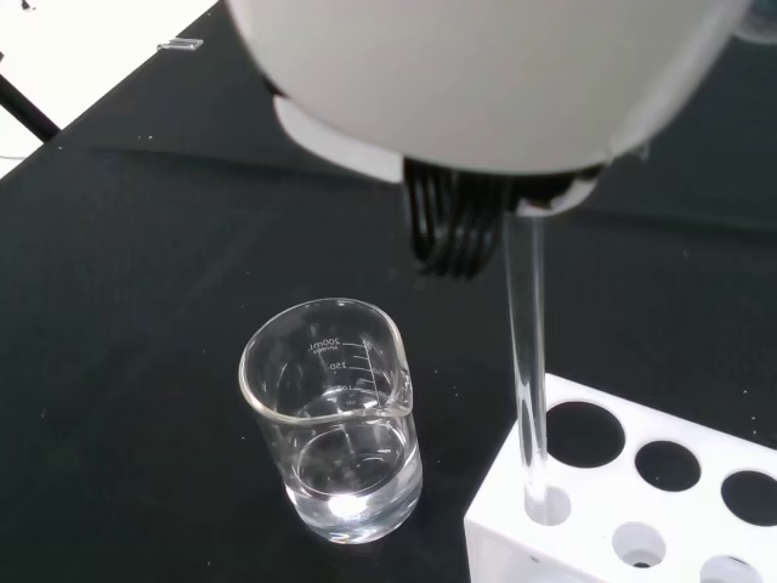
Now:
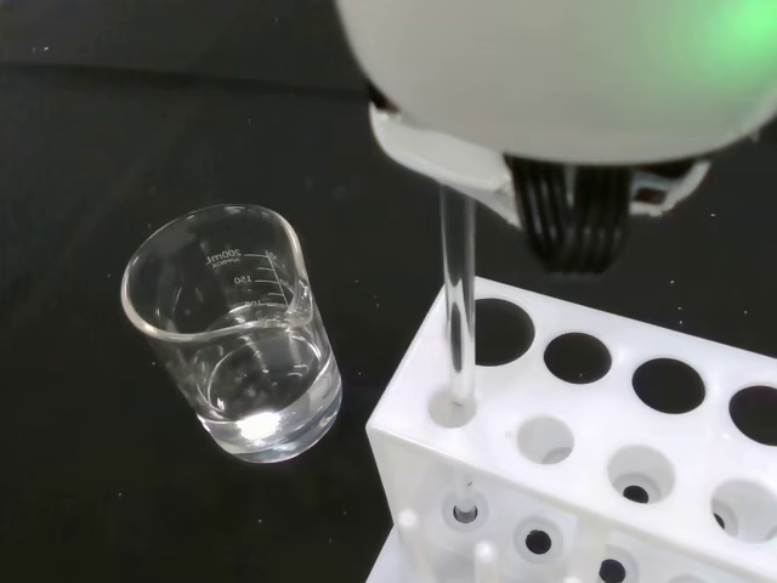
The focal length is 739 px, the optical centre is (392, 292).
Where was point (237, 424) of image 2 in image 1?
[328, 503]
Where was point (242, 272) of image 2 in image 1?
[338, 358]
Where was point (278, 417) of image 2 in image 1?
[367, 499]
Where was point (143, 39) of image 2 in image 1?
[242, 131]
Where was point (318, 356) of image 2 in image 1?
[403, 442]
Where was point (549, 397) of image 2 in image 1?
[641, 503]
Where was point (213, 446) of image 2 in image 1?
[298, 522]
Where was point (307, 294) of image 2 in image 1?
[408, 384]
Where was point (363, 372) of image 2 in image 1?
[442, 460]
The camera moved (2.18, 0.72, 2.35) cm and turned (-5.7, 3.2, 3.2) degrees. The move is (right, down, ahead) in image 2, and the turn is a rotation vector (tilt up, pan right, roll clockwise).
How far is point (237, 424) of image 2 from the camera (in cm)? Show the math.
Same point in image 1: (328, 503)
Lens distortion: small
Corrected for the turn = (328, 503) rotated by (5.7, -3.2, -3.2) degrees = (298, 431)
Disparity in x = 298 - 237 = 61 px
Pixels from centre = 298 - 392 = -94 px
Depth = (focal length · move right - pixels from centre · move ahead) / disparity = (739 · 2.18 - (-94) · 2.35) / 61 = (1611.02 - (-220.9)) / 61 = 1831.92 / 61 = 30.0 cm
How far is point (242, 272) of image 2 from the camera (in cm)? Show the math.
Same point in image 1: (338, 358)
Lens distortion: small
Corrected for the turn = (338, 358) rotated by (5.7, -3.2, -3.2) degrees = (298, 289)
Disparity in x = 298 - 242 = 56 px
Pixels from centre = 298 - 392 = -94 px
Depth = (focal length · move right - pixels from centre · move ahead) / disparity = (739 · 2.18 - (-94) · 2.35) / 56 = (1611.02 - (-220.9)) / 56 = 1831.92 / 56 = 32.7 cm
